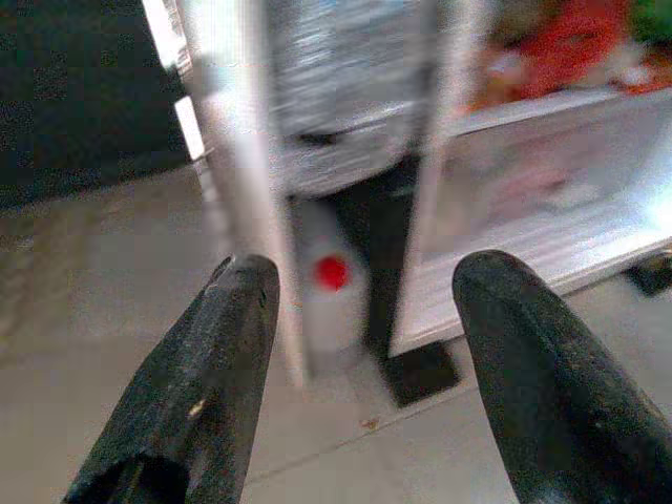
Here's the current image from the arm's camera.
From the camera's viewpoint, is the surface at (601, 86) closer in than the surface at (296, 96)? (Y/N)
N
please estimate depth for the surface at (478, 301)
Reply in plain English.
Approximately 93 millimetres.
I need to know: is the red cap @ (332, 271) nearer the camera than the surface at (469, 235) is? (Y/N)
Y
